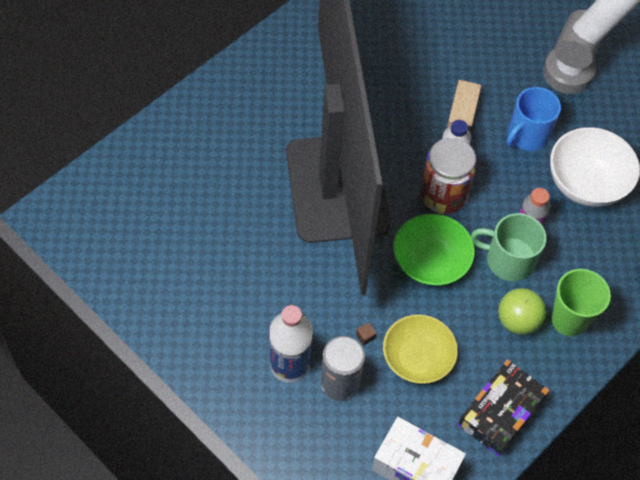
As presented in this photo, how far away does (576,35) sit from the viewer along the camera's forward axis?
215.8cm

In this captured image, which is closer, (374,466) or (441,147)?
(374,466)

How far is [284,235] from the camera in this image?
2099mm

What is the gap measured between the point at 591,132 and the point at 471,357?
0.49m

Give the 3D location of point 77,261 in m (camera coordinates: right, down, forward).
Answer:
(-0.425, 0.038, 2.059)

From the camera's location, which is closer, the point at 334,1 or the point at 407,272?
the point at 334,1

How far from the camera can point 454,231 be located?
6.834 ft

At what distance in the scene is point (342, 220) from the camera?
82.92 inches

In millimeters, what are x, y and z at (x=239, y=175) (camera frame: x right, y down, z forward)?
(-148, -118, 2157)

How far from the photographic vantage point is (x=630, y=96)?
2275 mm

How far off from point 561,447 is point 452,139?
876 mm

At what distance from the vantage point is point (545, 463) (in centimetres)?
256.5

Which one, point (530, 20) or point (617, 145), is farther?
point (530, 20)

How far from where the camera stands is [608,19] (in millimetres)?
2088

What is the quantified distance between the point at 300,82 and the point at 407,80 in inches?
8.17

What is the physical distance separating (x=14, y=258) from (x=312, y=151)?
25.10 inches

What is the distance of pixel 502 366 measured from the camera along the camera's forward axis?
1.94 metres
